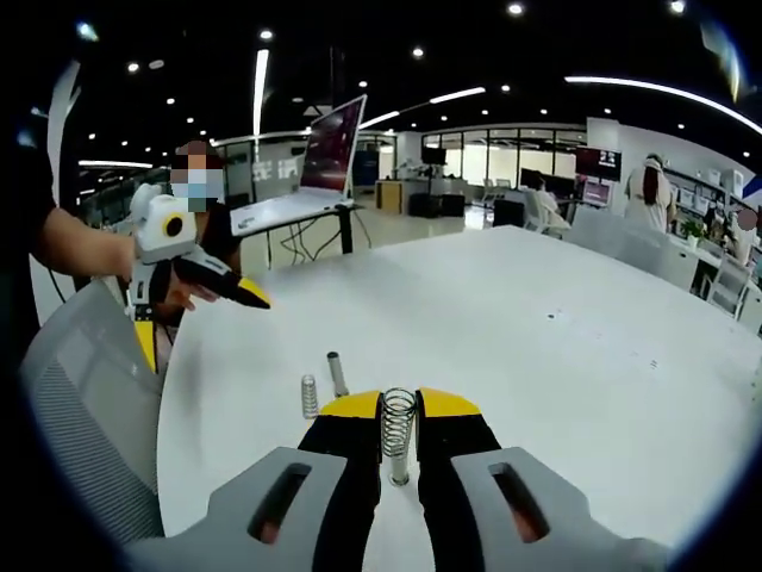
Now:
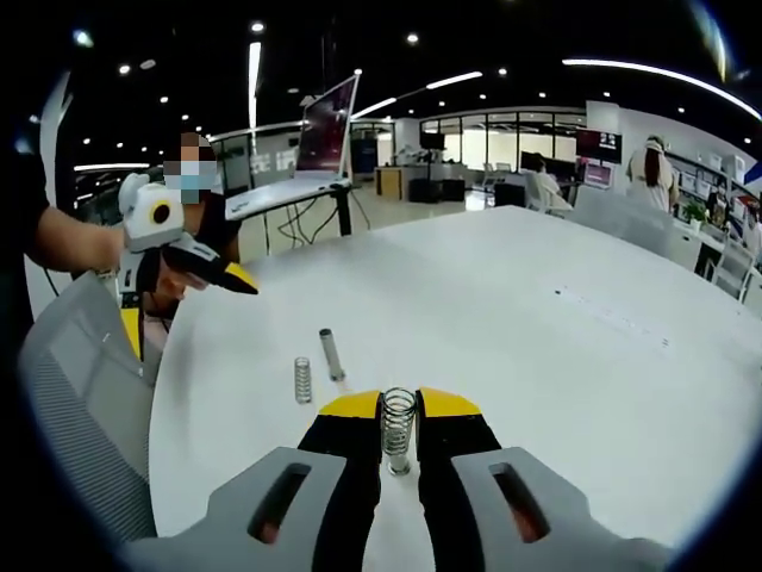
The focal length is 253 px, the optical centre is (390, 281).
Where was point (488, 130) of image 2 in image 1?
[489, 146]
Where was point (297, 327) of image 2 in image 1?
[302, 344]
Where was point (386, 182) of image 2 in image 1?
[386, 196]
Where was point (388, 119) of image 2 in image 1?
[391, 132]
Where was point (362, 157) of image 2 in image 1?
[363, 170]
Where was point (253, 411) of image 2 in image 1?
[261, 424]
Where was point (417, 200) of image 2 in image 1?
[417, 215]
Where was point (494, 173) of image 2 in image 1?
[494, 189]
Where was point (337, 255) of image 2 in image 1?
[339, 273]
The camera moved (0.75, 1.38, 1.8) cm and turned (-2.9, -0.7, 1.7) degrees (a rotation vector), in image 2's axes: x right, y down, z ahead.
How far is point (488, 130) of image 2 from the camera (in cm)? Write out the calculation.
Same point in image 1: (489, 146)
Lens distortion: too large to triangulate
Estimated depth: about 477.4 cm
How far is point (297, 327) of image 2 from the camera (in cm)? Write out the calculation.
Same point in image 1: (302, 344)
Lens distortion: small
Corrected for the turn = (302, 344) rotated by (2.9, 0.7, -1.7) degrees = (308, 333)
Shift in x = 308 - 297 = 11 px
Pixels from centre = 308 - 390 = -82 px
Depth = (focal length * move right - pixels from centre * move ahead) / shift = (253 * 0.75 - (-82) * 1.8) / 11 = (189.75 - (-147.6)) / 11 = 337.35 / 11 = 30.7 cm
